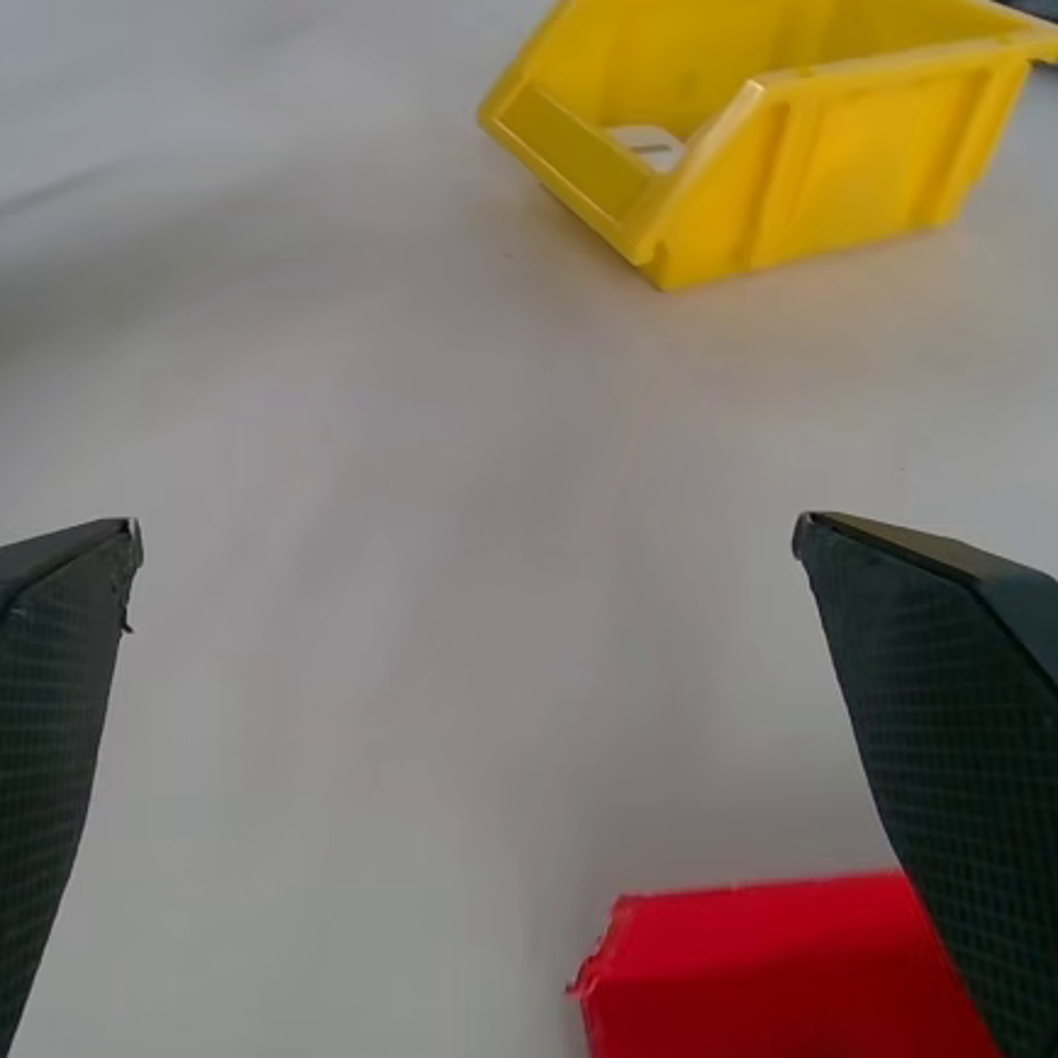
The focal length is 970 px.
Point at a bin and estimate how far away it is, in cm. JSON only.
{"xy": [734, 115], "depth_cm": 30.9}
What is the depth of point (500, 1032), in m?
0.177
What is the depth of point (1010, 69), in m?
0.349
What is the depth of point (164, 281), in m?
0.368
